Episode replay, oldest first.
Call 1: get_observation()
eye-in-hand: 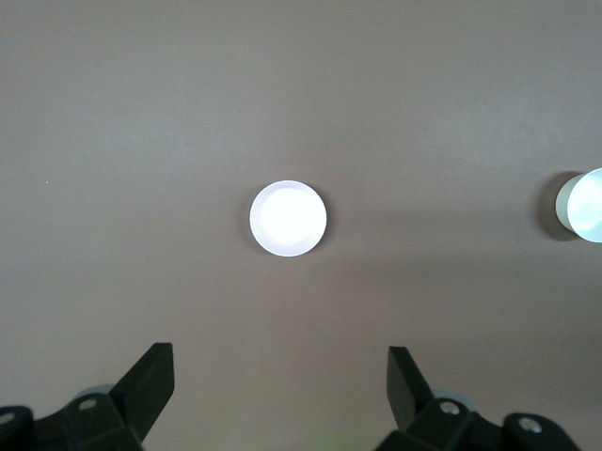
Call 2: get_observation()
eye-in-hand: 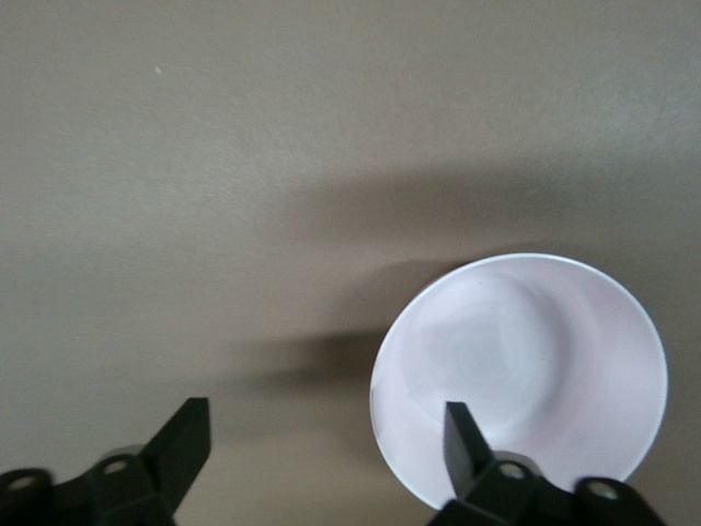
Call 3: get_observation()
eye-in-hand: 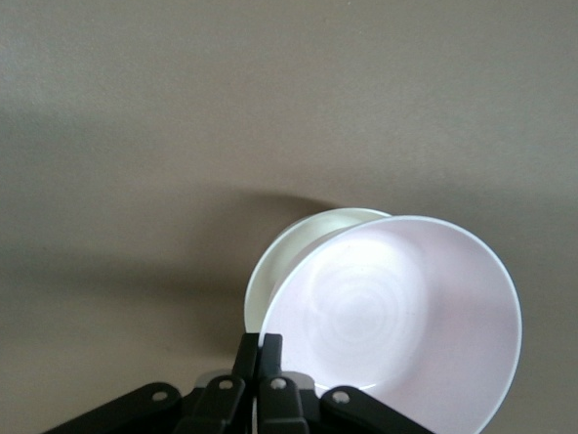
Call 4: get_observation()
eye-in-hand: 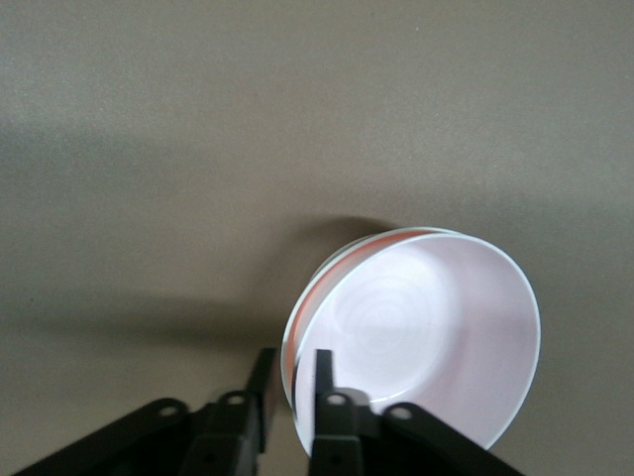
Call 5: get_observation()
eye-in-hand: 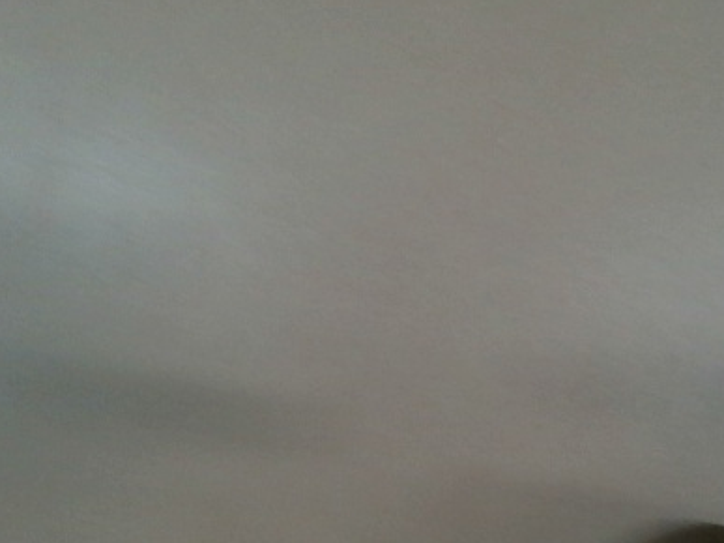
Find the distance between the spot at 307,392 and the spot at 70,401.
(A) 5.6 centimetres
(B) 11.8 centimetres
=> (B) 11.8 centimetres
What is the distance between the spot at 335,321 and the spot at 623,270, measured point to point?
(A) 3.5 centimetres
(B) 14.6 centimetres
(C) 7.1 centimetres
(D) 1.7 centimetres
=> (B) 14.6 centimetres
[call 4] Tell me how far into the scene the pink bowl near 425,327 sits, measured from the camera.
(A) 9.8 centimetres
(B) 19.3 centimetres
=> (B) 19.3 centimetres
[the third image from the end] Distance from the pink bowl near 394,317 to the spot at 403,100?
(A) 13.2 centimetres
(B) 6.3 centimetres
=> (A) 13.2 centimetres
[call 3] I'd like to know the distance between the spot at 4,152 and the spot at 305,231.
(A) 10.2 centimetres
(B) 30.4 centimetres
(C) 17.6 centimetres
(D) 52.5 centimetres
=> (C) 17.6 centimetres
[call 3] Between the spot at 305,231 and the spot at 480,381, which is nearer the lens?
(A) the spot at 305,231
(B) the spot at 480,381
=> (B) the spot at 480,381
